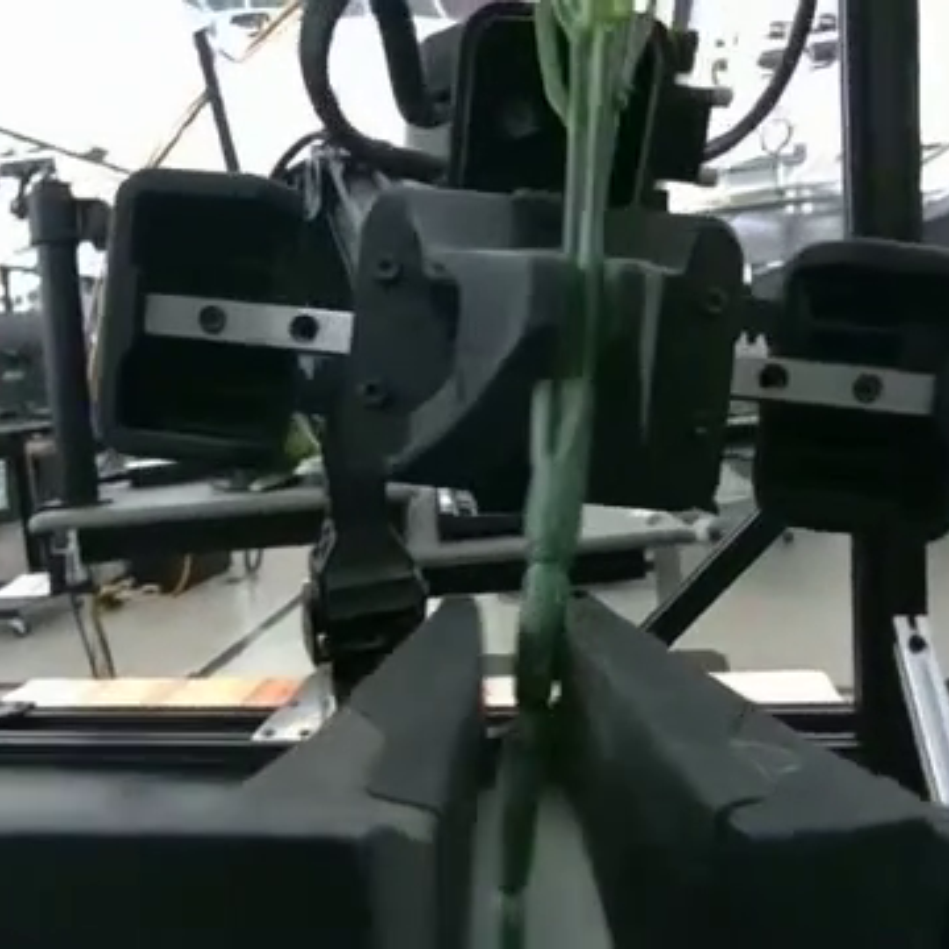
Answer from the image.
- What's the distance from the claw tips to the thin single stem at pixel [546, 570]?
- 12 millimeters
